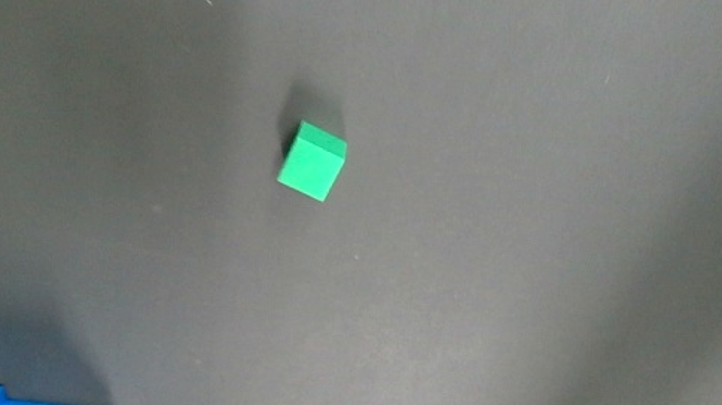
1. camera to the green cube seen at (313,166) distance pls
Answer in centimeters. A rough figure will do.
About 38 cm from the camera.
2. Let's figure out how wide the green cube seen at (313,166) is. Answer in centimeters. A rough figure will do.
I'd estimate 4 cm.
